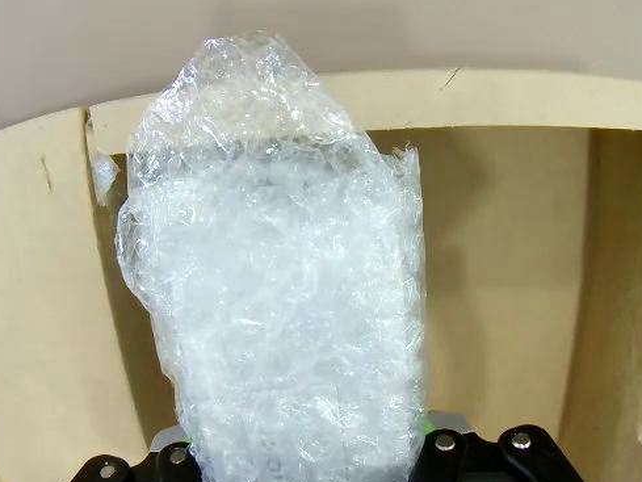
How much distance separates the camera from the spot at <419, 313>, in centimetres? 9.6
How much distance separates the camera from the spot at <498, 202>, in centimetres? 19.9
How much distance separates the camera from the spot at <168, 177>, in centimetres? 8.6
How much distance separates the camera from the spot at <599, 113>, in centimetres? 10.2
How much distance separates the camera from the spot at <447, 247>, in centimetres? 20.6
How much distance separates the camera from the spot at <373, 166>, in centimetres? 8.9
